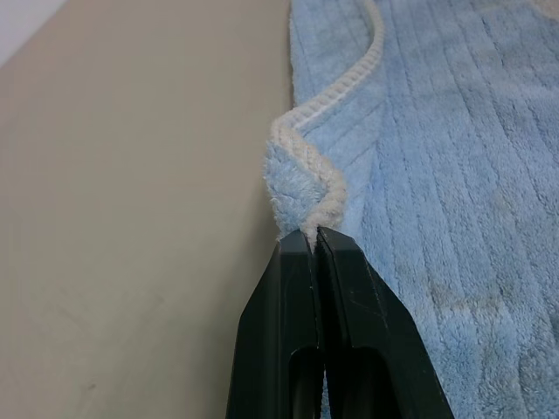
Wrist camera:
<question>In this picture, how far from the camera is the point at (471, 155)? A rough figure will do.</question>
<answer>Approximately 151 mm.</answer>
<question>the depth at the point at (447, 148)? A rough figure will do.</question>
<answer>Somewhere near 156 mm.</answer>
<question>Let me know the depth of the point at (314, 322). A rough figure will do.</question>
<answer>About 61 mm.</answer>
